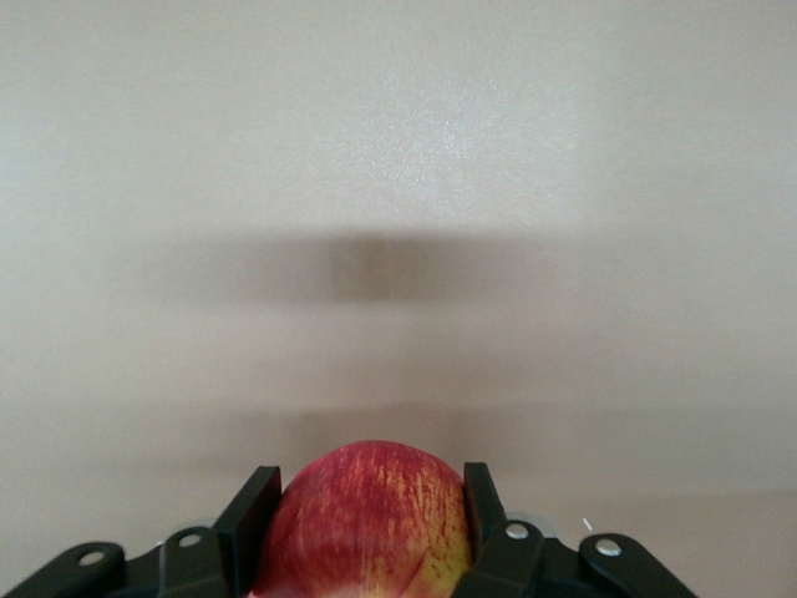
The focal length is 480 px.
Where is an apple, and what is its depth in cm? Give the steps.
Pixel: (369, 522)
Edges: (273, 518), (466, 518)
Size in pixels = 466 - 273 = 193 px
Physical size ~ 5.2 cm
Distance from the camera = focal length * physical size / size in pixels = 480 * 5.2 / 193 = 12.9 cm
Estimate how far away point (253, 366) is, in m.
0.211
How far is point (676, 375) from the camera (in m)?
0.212
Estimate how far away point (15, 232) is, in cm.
19.8
